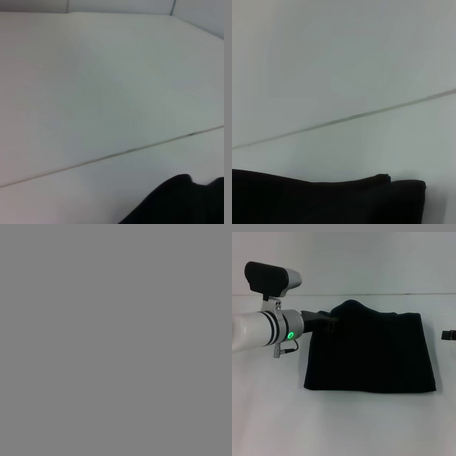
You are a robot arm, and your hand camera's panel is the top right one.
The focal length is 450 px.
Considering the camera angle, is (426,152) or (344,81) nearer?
(426,152)

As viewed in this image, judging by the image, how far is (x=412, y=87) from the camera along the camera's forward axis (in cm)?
41.6

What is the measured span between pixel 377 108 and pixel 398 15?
13.8 cm

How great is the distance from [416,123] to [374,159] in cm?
4.6

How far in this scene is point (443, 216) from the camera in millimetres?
305

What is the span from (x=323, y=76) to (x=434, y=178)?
0.231 metres

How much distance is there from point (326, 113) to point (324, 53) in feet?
0.377

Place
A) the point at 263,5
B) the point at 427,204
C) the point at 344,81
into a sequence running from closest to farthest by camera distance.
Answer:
1. the point at 427,204
2. the point at 344,81
3. the point at 263,5

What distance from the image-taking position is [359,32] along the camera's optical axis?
54.0cm

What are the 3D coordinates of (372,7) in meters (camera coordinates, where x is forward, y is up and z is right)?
(0.560, 0.127, 0.034)

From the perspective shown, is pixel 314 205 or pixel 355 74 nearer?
pixel 314 205

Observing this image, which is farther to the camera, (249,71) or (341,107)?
(249,71)

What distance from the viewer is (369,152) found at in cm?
39.2

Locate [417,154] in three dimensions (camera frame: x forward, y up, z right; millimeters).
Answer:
(356, -34, 58)

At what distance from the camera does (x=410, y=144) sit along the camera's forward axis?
368 mm

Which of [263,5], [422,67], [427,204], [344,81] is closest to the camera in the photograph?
[427,204]

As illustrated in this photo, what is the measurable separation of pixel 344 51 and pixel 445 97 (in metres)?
0.184

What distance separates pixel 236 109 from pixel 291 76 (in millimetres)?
95

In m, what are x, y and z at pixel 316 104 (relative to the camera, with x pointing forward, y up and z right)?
(0.493, 0.008, -0.030)

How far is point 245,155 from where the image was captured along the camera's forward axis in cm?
51.4

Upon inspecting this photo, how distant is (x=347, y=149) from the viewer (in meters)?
0.412

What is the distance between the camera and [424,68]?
16.67 inches

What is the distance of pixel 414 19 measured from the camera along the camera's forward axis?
48.7 cm
